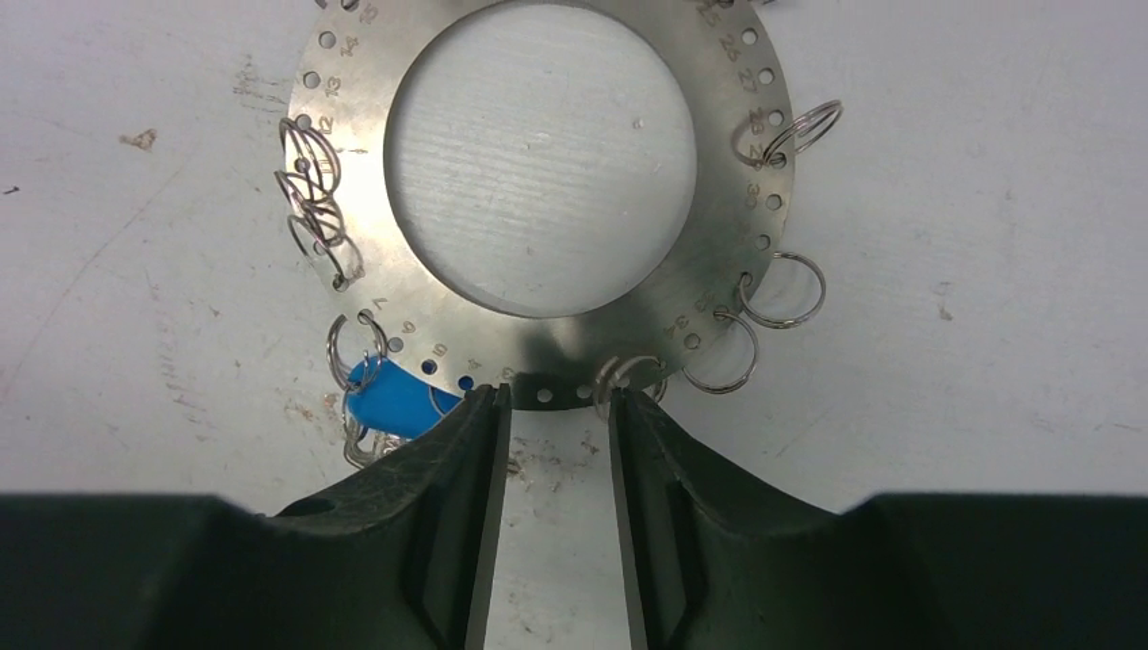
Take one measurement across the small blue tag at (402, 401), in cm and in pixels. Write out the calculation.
Real size ≈ 1.9 cm
Edges: (386, 432), (415, 377)
Size in pixels = √((415 − 386)² + (432 − 377)²) = 62 px
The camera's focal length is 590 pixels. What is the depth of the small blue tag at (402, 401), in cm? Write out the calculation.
Depth = focal length × real size / size in pixels = 590 × 1.9 / 62 = 18.1 cm
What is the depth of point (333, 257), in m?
0.170
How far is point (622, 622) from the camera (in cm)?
18.7
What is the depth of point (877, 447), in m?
0.176
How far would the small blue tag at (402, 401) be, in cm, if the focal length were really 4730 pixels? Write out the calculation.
Depth = focal length × real size / size in pixels = 4730 × 1.9 / 62 = 145.0 cm
